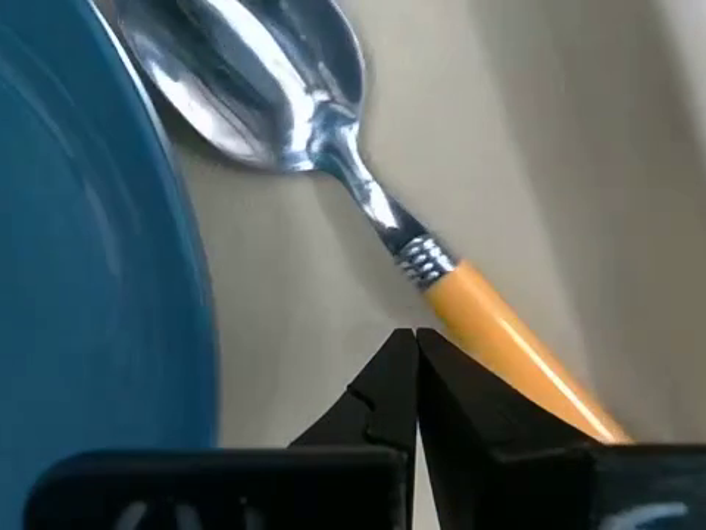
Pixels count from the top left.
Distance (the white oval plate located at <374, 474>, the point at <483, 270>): Not in view
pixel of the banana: Can't see any banana
